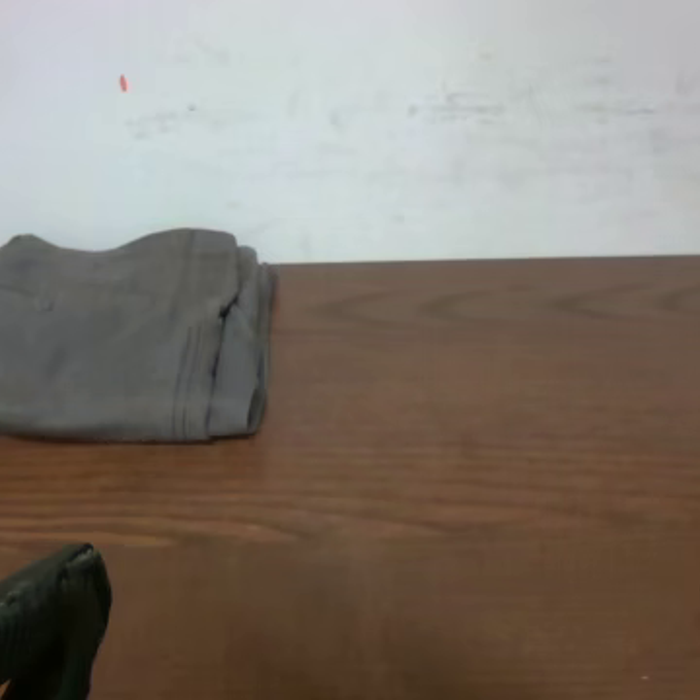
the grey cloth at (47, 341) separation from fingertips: 0.404 metres
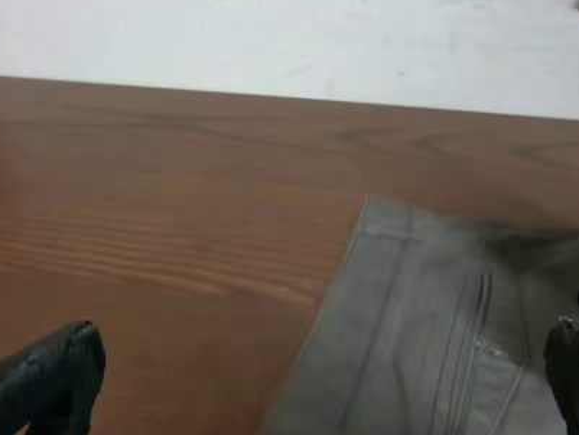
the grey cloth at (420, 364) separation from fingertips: 0.215 metres
